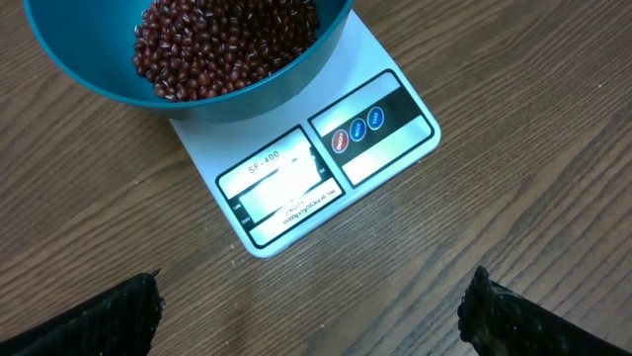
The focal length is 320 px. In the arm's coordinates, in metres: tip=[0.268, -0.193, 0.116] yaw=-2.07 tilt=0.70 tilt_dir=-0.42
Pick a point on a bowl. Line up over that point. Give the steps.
Bowl: at (82, 29)
Spot straight below the gripper: (327, 272)
Offset right in the image: about -0.133 m
Offset up in the image: about 0.129 m
Image right, in the arm's axes = (cos(yaw), sin(yaw)) = (cos(-2.07), sin(-2.07)) = (-0.479, -0.878)
Image up, in the arm's axes = (-sin(yaw), cos(yaw)) = (0.878, -0.479)
Move = offset right * image right + offset up * image up = -0.133 * (-0.479, -0.878) + 0.129 * (0.878, -0.479) = (0.177, 0.055) m
New position = tip + move = (0.268, -0.193) + (0.177, 0.055) = (0.445, -0.138) m
Length of the move = sqrt(0.177^2 + 0.055^2) = 0.185 m
Already lined up (within 0.02 m)? 0.185 >= 0.02, so no
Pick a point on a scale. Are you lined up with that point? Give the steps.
Scale: at (290, 163)
Spot straight below the gripper: (327, 272)
Offset right in the image: about -0.024 m
Offset up in the image: about 0.070 m
Image right, in the arm's axes = (cos(yaw), sin(yaw)) = (cos(-2.07), sin(-2.07)) = (-0.479, -0.878)
Image up, in the arm's axes = (-sin(yaw), cos(yaw)) = (0.878, -0.479)
Move = offset right * image right + offset up * image up = -0.024 * (-0.479, -0.878) + 0.070 * (0.878, -0.479) = (0.073, -0.012) m
New position = tip + move = (0.268, -0.193) + (0.073, -0.012) = (0.341, -0.205) m
Length of the move = sqrt(0.073^2 + (-0.012)^2) = 0.074 m
Lined up (within 0.02 m)? 0.074 >= 0.02, so no
